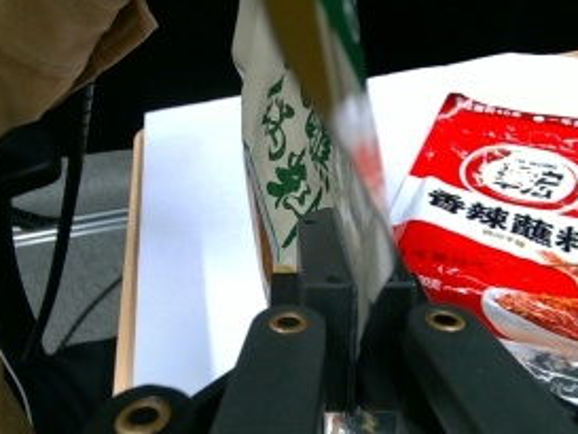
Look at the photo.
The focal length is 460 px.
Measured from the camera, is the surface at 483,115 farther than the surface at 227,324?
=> yes
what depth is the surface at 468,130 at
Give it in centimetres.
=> 37.4 cm
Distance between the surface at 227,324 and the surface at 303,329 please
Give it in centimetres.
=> 21.2 cm
